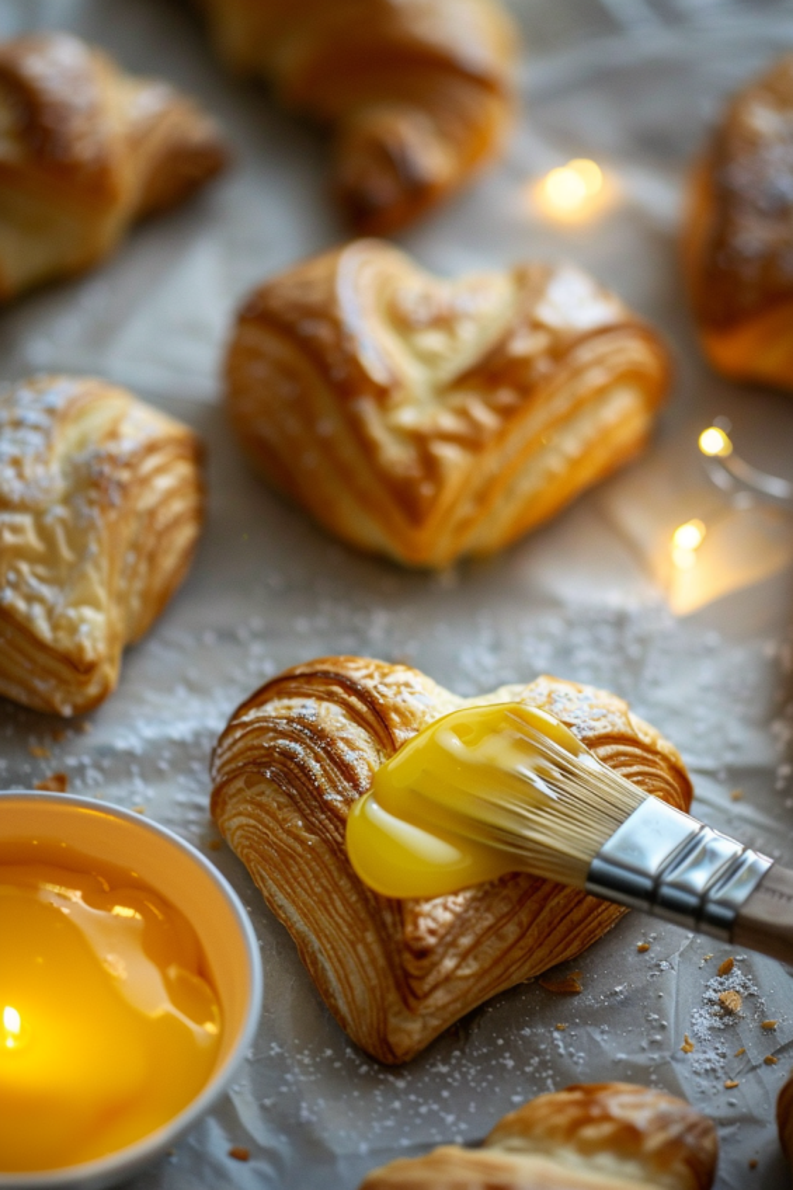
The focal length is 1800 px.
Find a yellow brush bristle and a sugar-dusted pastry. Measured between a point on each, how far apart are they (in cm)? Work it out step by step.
Yellow brush bristle: pixel (514, 787), depth ≈ 32.3 cm
Sugar-dusted pastry: pixel (322, 888), depth ≈ 33.2 cm
Gap across the image ≈ 4.0 cm
Depth gap = 33.2 - 32.3 = 0.9 cm
Distance = sqrt(gap across the image^2 + depth gap^2) = sqrt(4.0^2 + 0.9^2) = 4.1 cm
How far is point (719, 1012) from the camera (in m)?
0.341
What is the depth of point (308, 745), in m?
0.343
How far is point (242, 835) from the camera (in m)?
0.349
